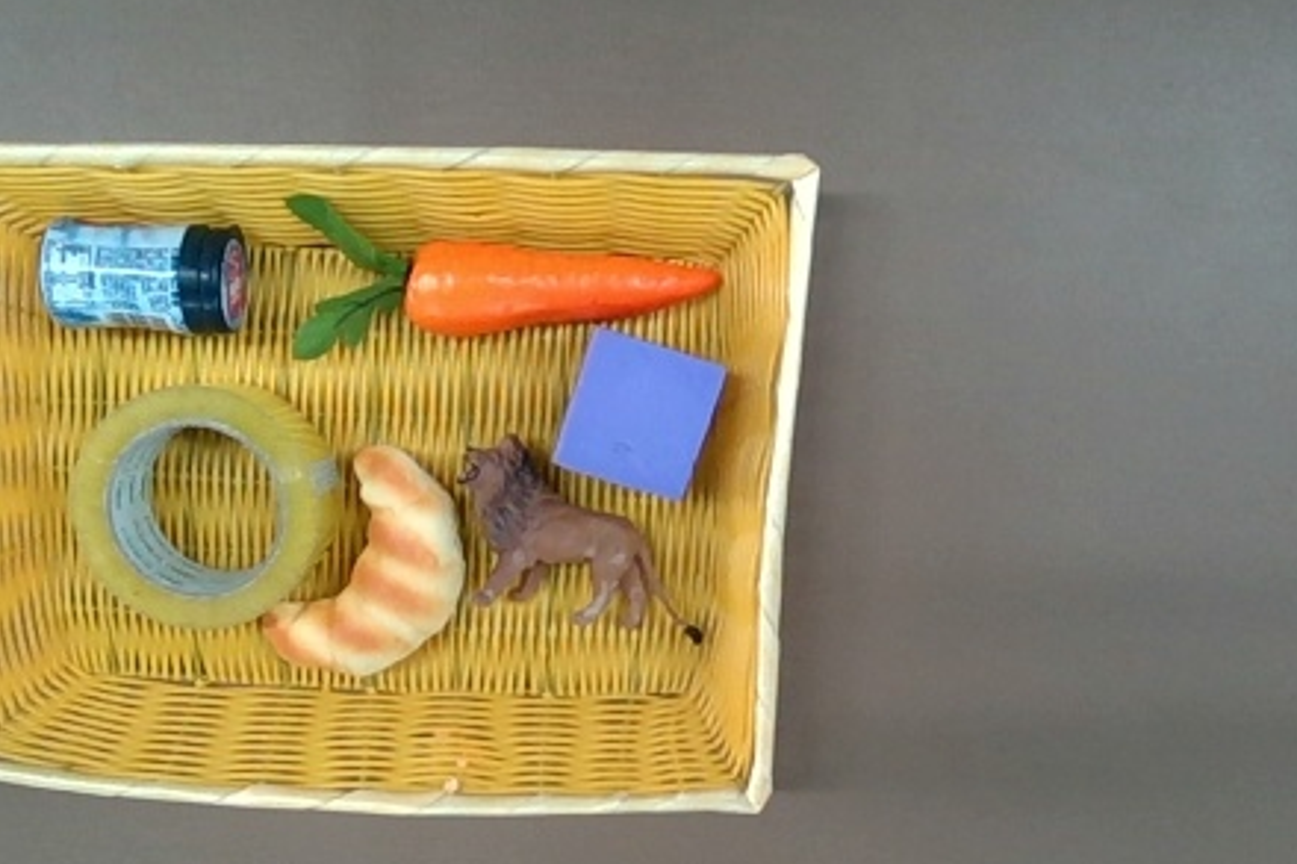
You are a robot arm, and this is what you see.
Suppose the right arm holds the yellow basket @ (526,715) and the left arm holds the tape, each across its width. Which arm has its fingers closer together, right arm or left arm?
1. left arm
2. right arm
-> 1. left arm
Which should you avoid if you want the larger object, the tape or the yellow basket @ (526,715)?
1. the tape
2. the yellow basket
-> 1. the tape
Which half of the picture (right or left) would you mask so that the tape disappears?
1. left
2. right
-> 1. left
